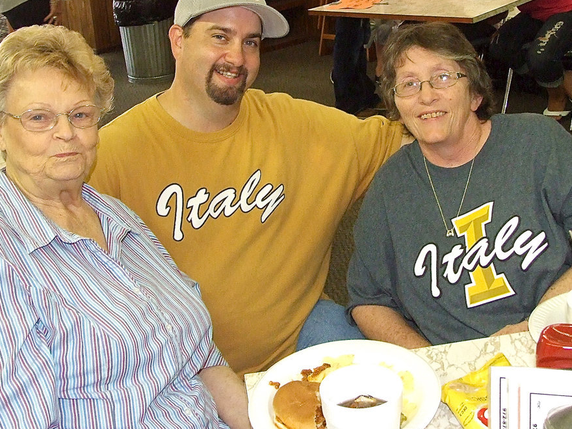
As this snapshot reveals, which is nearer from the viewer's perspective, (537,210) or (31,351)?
(31,351)

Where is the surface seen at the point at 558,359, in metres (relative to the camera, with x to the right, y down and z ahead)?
(0.35, 0.19, 1.00)

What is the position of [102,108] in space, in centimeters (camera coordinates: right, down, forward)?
(-38, -22, 156)

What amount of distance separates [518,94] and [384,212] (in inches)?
155

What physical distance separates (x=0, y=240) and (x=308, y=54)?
6.11 metres

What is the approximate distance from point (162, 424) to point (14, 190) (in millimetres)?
504

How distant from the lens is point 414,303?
67.6 inches

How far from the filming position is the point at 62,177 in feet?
4.68

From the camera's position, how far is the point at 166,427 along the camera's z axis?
4.53 feet

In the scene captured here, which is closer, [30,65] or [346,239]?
[30,65]

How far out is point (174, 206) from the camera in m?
1.83

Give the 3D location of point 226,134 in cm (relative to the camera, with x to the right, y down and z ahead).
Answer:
(-15, -20, 190)

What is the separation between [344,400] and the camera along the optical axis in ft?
3.30

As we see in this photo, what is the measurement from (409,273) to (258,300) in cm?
40

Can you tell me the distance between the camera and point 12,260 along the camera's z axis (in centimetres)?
127

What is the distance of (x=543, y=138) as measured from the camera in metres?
1.66

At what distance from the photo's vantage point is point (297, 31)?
25.6 ft

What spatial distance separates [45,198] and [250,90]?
75cm

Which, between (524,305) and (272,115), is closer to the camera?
(524,305)

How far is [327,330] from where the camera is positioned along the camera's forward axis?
193 centimetres

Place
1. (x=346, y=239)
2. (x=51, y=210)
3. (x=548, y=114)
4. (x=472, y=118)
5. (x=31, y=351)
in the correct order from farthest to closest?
1. (x=548, y=114)
2. (x=346, y=239)
3. (x=472, y=118)
4. (x=51, y=210)
5. (x=31, y=351)

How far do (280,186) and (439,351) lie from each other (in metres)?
0.71

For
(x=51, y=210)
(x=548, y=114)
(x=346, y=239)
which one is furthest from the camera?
(x=548, y=114)
